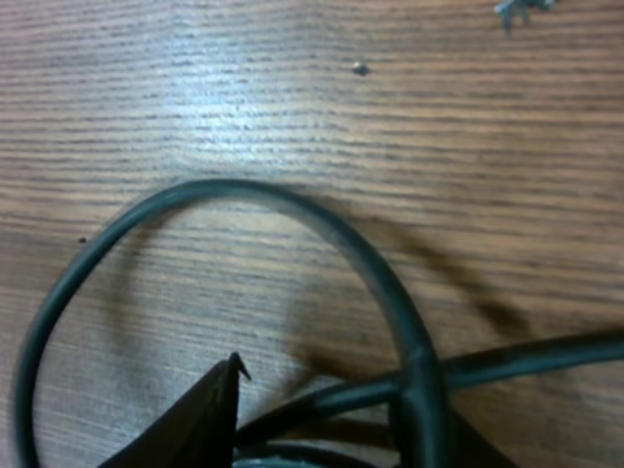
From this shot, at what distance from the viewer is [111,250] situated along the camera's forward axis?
124mm

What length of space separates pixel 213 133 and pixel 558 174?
0.080 m

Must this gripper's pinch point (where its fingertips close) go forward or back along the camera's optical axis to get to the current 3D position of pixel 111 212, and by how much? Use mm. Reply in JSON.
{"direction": "forward", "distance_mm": 28}

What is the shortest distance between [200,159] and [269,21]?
3.8 cm

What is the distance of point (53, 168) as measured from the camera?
12.9cm

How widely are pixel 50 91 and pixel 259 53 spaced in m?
0.070

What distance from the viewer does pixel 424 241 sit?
9.3cm

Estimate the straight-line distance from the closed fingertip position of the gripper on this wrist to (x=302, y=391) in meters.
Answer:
0.014

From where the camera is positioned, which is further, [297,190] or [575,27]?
[297,190]

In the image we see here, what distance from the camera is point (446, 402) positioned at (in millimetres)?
74

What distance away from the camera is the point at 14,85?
13.1cm

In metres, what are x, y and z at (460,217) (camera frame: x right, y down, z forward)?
(0.032, -0.003, 0.090)

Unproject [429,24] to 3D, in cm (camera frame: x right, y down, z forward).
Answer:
(2.5, -4.5, 8.9)

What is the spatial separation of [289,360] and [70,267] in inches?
2.93

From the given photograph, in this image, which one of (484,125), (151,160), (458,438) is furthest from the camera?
(151,160)

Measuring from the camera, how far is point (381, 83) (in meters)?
0.093

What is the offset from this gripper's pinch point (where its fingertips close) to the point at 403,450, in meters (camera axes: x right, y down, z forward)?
(0.019, 0.015, 0.001)

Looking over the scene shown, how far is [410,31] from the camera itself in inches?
3.55

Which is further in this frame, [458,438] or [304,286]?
[304,286]

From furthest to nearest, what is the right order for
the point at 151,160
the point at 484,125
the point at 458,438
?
the point at 151,160
the point at 484,125
the point at 458,438

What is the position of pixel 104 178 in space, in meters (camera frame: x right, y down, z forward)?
(-0.060, -0.016, 0.123)

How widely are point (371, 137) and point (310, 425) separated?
73mm

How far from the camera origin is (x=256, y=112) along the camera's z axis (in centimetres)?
10.4

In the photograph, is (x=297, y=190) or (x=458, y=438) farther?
(x=297, y=190)

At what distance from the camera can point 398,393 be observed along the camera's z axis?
0.313 feet

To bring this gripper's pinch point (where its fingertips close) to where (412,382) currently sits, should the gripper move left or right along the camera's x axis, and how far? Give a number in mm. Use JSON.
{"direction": "right", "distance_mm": 19}

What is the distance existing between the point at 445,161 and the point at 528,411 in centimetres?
5.7
